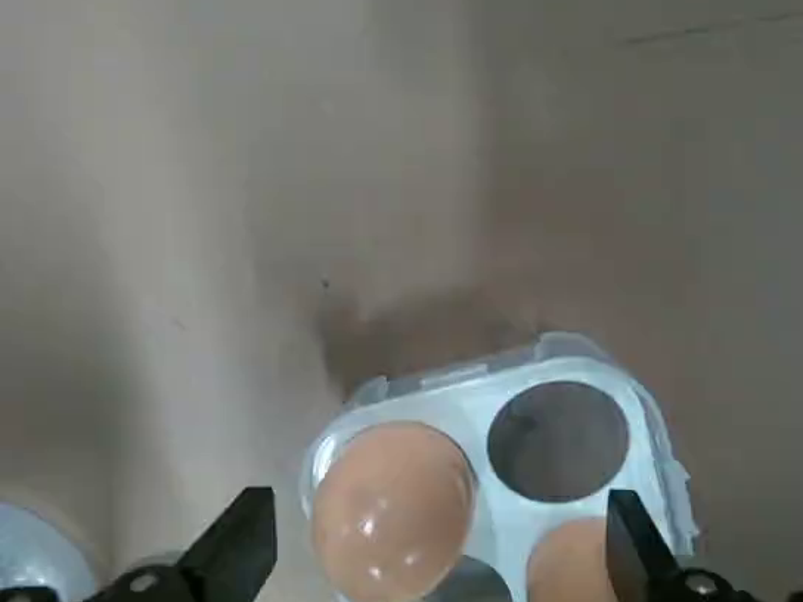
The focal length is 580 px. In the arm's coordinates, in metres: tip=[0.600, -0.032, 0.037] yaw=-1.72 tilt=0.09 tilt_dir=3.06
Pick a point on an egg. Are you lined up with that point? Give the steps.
Egg: pixel (394, 499)
Spot straight below the gripper: (444, 500)
Offset right in the picture: about -0.011 m
Offset up in the picture: about 0.007 m
Picture right, in the arm's axes = (cos(yaw), sin(yaw)) = (cos(-1.72), sin(-1.72)) = (-0.149, -0.989)
Picture up, in the arm's axes = (-sin(yaw), cos(yaw)) = (0.989, -0.149)
Move = offset right * picture right + offset up * picture up = -0.011 * (-0.149, -0.989) + 0.007 * (0.989, -0.149) = (0.009, 0.010) m
New position = tip + move = (0.600, -0.032) + (0.009, 0.010) = (0.609, -0.022) m
Length of the move = sqrt(0.009^2 + 0.010^2) = 0.013 m
Lined up (within 0.02 m)? 0.013 < 0.02, so yes
